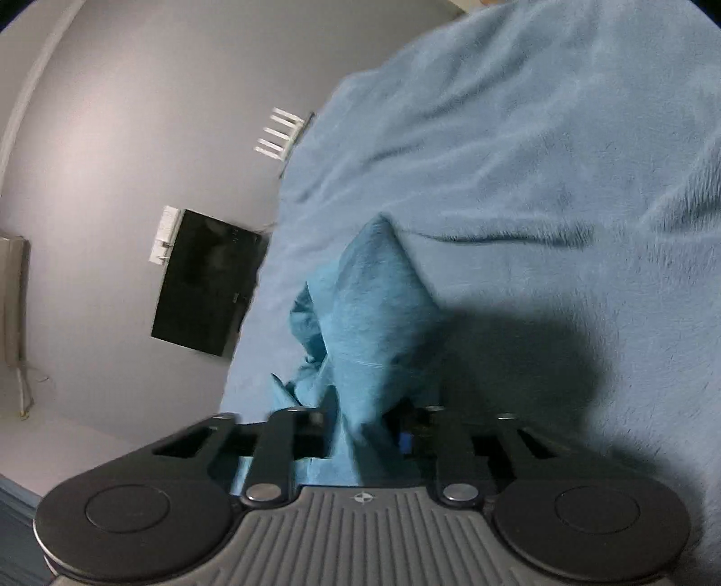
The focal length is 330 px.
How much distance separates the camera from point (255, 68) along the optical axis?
158.2cm

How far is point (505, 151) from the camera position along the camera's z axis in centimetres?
21.4

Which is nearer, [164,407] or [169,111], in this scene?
[169,111]

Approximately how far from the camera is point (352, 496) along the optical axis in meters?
0.064

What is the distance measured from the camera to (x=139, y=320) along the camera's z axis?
2.002 meters

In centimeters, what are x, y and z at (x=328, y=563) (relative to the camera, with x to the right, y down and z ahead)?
(-0.6, 4.2, 4.7)

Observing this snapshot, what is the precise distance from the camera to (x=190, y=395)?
2301mm

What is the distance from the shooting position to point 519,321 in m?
0.191

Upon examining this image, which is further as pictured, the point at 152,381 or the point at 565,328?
the point at 152,381

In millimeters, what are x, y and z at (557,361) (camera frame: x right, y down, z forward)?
(107, 24, 165)

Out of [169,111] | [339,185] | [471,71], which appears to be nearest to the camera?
[471,71]

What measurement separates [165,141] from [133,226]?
1.894ft

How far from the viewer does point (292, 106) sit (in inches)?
68.66

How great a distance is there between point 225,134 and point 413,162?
189.4cm

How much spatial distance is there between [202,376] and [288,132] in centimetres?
177.1

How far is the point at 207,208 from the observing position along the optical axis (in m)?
1.860

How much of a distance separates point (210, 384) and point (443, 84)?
2.465 m

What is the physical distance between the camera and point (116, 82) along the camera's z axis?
1.326 meters

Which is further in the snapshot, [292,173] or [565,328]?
[292,173]

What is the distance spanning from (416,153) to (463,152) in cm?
7.9

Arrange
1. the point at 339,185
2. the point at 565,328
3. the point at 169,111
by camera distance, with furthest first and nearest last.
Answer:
1. the point at 169,111
2. the point at 339,185
3. the point at 565,328

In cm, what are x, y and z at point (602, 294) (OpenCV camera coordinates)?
(12.7, -1.2, 14.8)

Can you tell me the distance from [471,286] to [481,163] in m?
0.099
